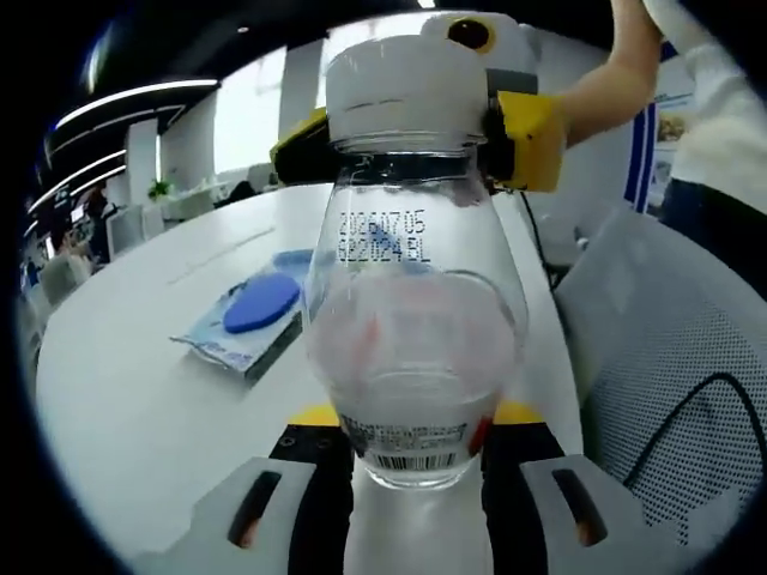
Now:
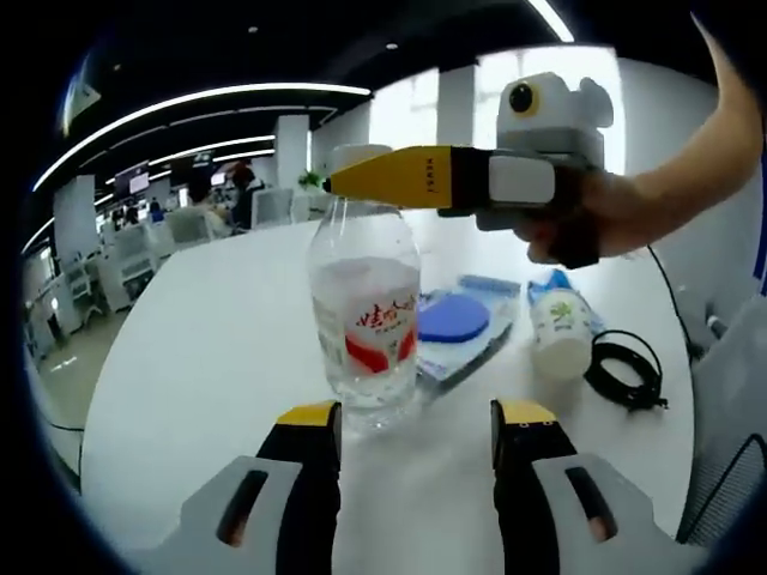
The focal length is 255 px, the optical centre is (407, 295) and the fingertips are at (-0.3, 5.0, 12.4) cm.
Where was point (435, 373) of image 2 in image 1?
[238, 365]
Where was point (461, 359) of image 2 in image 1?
[267, 343]
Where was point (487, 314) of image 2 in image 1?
[297, 288]
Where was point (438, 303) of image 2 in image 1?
[249, 290]
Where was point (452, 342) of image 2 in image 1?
[261, 326]
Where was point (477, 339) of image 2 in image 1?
[285, 317]
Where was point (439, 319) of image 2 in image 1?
[247, 307]
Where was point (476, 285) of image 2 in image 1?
[292, 260]
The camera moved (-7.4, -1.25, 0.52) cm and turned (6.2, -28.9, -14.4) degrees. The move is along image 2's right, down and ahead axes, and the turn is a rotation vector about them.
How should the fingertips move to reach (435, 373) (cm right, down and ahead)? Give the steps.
Same point in image 1: (238, 365)
Lens distortion: too large to triangulate
Estimated depth ≈ 20.0 cm
Right of the camera ≈ 2.3 cm
Down from the camera ≈ 6.4 cm
Offset = (right, down, depth) − fingertips = (2.3, 6.4, 20.0) − (-0.3, 5.0, 12.4) = (2.6, 1.4, 7.6) cm
If I closed now, would that point be between the fingertips? no
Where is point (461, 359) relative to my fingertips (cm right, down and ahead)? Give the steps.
Same point in image 1: (267, 343)
Lens distortion: too large to triangulate
Estimated depth ≈ 22.5 cm
Right of the camera ≈ 5.0 cm
Down from the camera ≈ 5.9 cm
Offset = (right, down, depth) − fingertips = (5.0, 5.9, 22.5) − (-0.3, 5.0, 12.4) = (5.3, 0.9, 10.1) cm
If I closed now, would that point be between the fingertips? no
